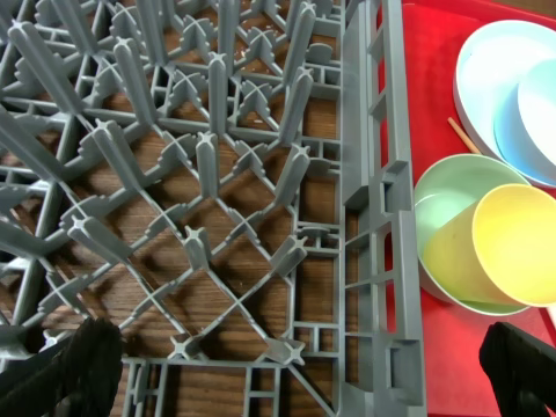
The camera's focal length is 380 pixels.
The forward distance from the fingertips along the approach axis to the grey rack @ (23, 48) is 6.0 inches.
The gripper, to aim squarely at the grey rack, must move in the image up.
Distance from the claw tips to the white plate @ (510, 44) is estimated at 16.5 inches.
Seen from the wrist camera, the grey rack is offset from the fingertips by 6.1 inches left.
